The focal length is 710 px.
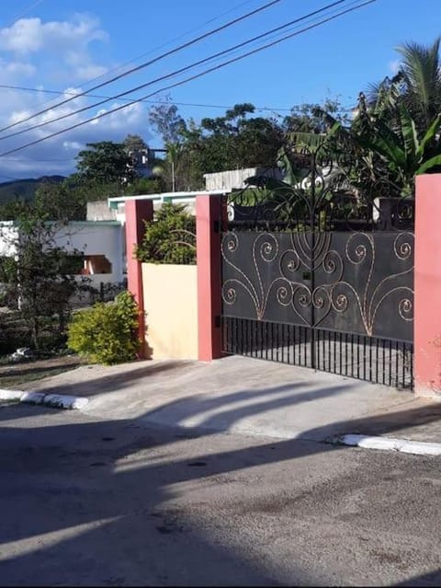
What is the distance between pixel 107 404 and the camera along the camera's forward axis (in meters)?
10.5

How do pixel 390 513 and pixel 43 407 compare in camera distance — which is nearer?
pixel 390 513

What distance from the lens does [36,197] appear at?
124 feet

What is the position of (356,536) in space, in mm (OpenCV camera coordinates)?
(968, 1721, 5043)

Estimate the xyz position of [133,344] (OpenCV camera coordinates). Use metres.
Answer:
(-1.63, 0.95, 13.35)

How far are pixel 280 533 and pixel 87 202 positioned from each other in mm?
37169

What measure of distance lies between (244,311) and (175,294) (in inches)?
65.3

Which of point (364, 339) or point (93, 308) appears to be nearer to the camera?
point (364, 339)

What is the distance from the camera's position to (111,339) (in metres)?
13.0

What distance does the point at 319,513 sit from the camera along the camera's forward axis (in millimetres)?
5543

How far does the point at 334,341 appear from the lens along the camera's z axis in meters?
10.6

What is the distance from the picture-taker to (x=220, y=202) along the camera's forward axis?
11.8m

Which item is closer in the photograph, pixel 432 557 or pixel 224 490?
pixel 432 557

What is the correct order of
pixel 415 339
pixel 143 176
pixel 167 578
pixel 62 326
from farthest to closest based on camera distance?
1. pixel 143 176
2. pixel 62 326
3. pixel 415 339
4. pixel 167 578

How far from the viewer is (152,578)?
416cm

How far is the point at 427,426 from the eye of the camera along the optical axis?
7.77 m

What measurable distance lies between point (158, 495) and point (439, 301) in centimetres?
437

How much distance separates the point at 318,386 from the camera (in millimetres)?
9828

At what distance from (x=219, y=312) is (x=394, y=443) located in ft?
17.1

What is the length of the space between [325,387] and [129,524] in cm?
492

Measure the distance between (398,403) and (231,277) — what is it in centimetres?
402

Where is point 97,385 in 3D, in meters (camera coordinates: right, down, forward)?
(-2.02, 1.50, 11.72)

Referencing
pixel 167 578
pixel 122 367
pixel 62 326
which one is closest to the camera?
pixel 167 578
